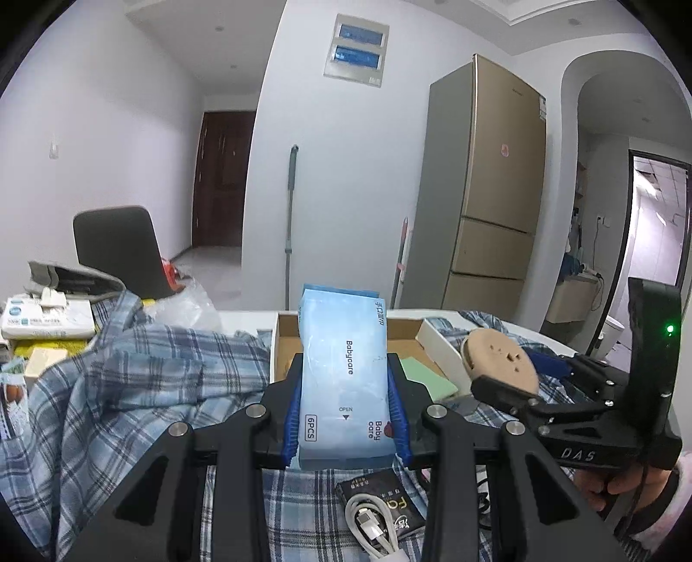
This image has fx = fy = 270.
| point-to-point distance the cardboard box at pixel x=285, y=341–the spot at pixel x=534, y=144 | 142.2 cm |
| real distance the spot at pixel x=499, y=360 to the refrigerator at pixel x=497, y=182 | 110.8 cm |
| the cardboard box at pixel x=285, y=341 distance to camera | 37.4 cm |
